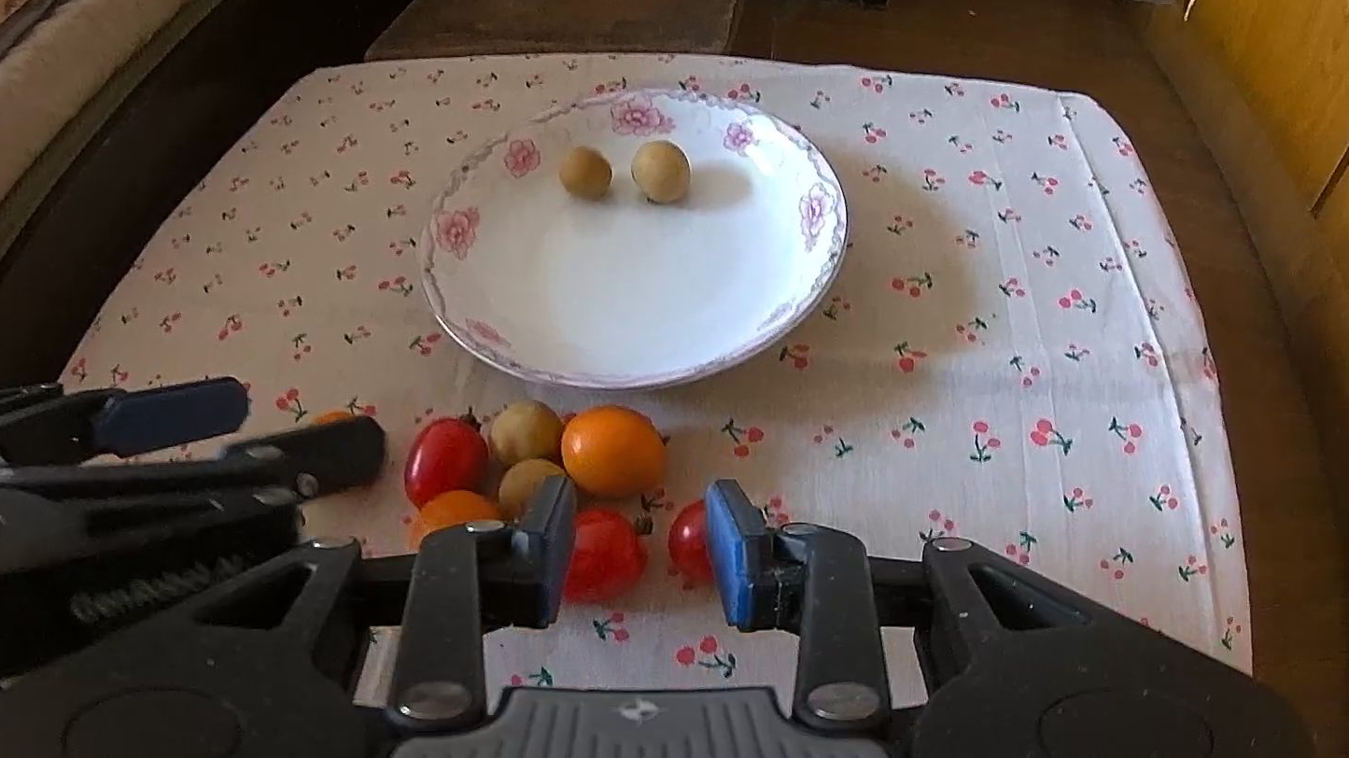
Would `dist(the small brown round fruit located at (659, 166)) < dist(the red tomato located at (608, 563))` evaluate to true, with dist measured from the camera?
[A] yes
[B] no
[B]
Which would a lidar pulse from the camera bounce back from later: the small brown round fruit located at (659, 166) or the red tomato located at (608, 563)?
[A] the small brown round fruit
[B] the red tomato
[A]
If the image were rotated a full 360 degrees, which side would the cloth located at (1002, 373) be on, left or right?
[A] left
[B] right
[B]
